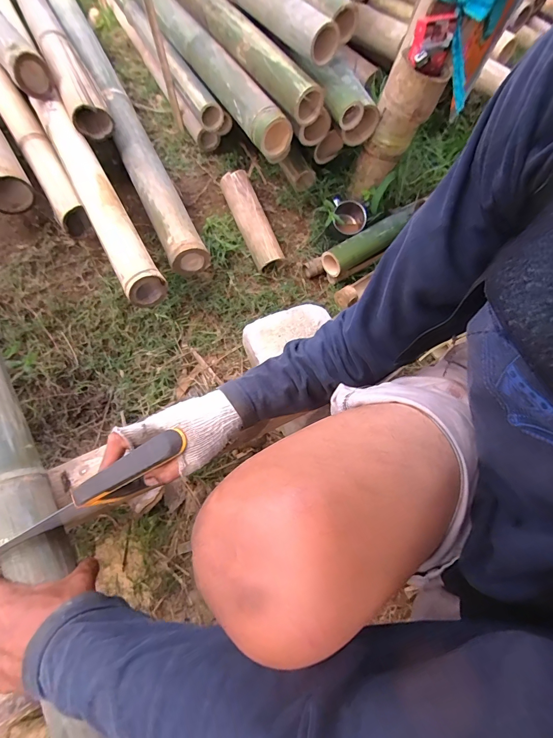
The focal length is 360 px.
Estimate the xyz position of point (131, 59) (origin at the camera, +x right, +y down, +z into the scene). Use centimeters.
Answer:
(-41.8, -89.2, 103.3)

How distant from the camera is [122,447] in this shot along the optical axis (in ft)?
1.216

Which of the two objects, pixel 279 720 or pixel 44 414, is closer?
pixel 279 720

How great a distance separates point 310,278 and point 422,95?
38.9cm

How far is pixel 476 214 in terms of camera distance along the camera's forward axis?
29.4 centimetres

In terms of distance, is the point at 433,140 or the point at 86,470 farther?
the point at 433,140

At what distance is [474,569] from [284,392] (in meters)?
0.236

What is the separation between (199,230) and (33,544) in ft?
2.158

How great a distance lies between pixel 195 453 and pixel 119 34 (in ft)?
4.410

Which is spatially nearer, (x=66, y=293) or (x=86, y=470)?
(x=86, y=470)

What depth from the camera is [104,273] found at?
0.746m

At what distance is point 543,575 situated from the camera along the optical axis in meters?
0.248

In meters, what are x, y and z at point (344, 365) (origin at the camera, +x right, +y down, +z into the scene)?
(0.080, -0.004, 0.423)

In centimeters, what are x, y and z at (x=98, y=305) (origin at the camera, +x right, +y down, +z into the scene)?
(-36.3, -13.0, 73.2)

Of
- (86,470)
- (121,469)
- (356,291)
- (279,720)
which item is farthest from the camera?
(356,291)

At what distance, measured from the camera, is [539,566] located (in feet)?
0.826

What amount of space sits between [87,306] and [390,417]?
0.674m

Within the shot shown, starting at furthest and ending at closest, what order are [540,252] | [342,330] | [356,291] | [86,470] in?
[356,291], [86,470], [342,330], [540,252]

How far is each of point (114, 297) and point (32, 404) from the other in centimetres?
25.5

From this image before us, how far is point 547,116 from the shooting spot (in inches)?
8.76

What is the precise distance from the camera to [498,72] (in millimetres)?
896

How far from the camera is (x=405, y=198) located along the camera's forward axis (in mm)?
939

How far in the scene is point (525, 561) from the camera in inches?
10.34
